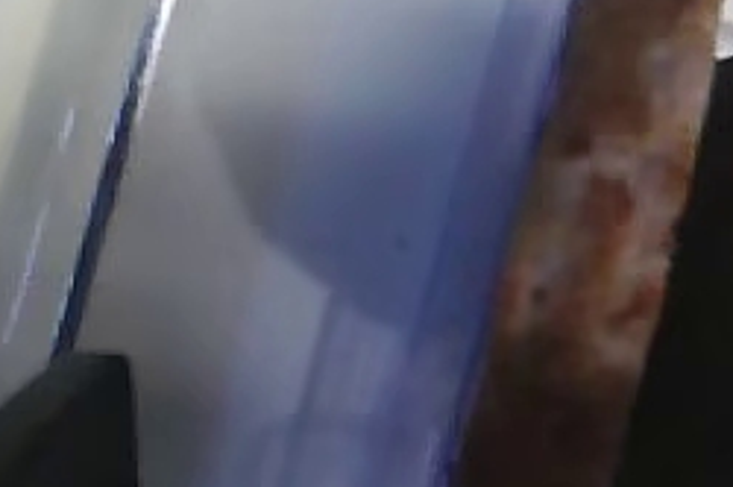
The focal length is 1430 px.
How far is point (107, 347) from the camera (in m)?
0.206
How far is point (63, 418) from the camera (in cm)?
10.5
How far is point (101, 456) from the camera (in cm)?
11.1
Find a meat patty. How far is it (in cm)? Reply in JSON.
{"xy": [587, 259], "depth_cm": 12.0}
